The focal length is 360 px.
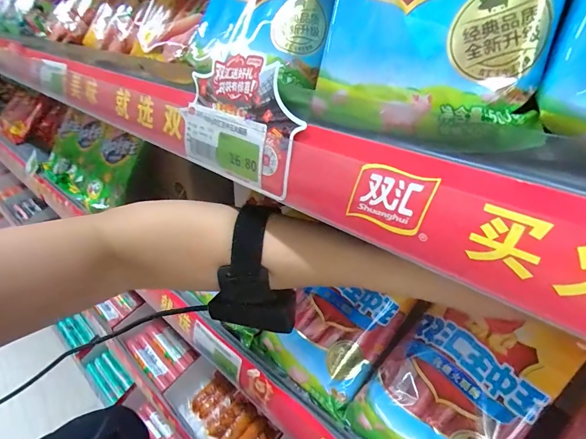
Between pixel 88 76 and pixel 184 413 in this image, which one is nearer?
pixel 88 76

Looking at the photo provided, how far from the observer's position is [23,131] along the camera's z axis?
85.5 cm

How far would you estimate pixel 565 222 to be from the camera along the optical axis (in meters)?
0.12

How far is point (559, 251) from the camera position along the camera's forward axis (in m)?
0.12

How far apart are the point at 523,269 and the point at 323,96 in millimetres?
119

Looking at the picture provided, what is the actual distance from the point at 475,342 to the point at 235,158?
0.22 metres

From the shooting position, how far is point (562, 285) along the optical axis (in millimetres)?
125

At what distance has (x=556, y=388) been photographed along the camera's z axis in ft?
0.80

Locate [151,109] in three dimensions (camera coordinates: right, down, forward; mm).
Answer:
(-111, -87, 282)

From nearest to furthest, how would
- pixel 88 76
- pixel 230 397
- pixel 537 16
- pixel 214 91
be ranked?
pixel 537 16, pixel 214 91, pixel 88 76, pixel 230 397

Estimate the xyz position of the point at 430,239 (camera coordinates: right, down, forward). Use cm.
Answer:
(5.9, 0.9, 15.4)

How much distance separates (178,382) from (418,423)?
1.617 ft

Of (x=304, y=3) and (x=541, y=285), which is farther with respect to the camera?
(x=304, y=3)

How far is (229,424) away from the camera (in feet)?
1.82

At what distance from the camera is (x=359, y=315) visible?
12.29 inches

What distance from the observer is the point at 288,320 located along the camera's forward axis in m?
0.29

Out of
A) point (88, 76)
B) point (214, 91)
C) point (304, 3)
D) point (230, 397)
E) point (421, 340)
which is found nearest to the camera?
point (304, 3)

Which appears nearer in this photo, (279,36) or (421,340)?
(279,36)

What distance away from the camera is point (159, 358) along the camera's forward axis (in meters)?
0.68

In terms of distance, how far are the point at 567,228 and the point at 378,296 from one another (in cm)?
19.9

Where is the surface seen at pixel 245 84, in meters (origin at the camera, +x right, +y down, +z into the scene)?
(-0.027, -0.078, 0.208)

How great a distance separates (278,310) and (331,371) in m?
0.07

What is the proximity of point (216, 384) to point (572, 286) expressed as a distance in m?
0.61
